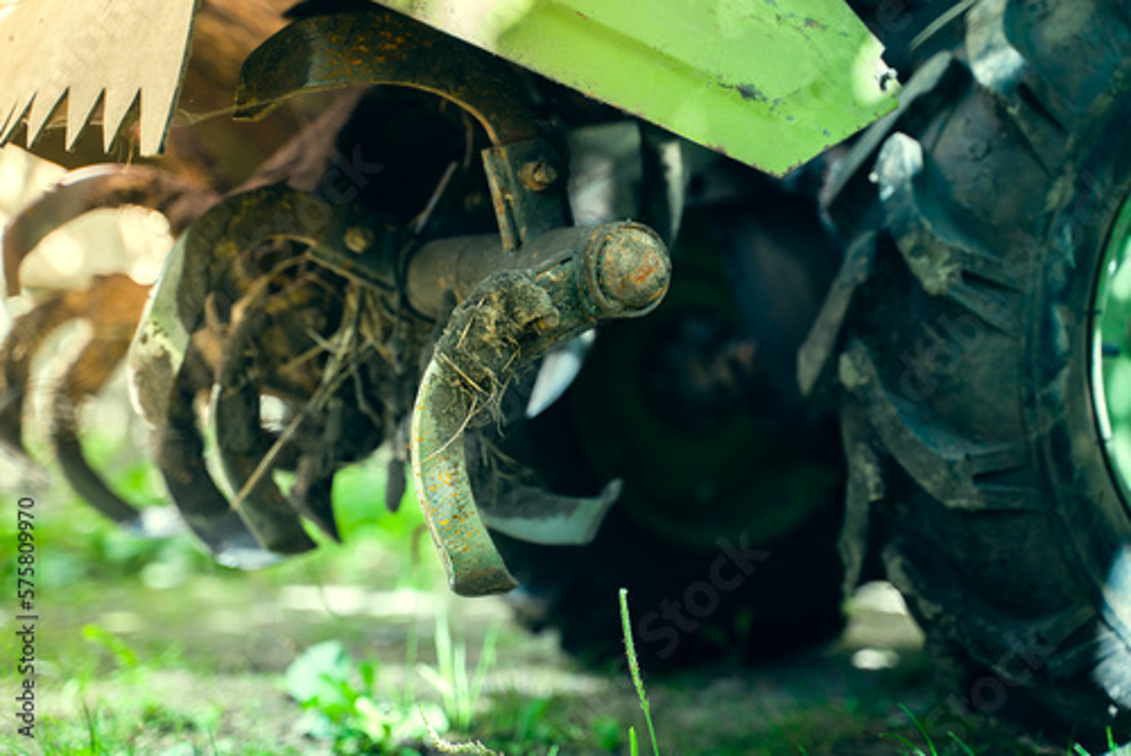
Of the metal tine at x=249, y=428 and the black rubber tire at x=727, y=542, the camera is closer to the metal tine.
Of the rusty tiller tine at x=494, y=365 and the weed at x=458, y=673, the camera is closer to the rusty tiller tine.
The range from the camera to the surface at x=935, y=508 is 88.2 centimetres.
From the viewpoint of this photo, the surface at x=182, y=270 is 93.2 centimetres away.
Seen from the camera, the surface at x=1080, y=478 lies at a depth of 85.5 centimetres.
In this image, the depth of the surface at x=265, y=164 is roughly 101.3 centimetres.
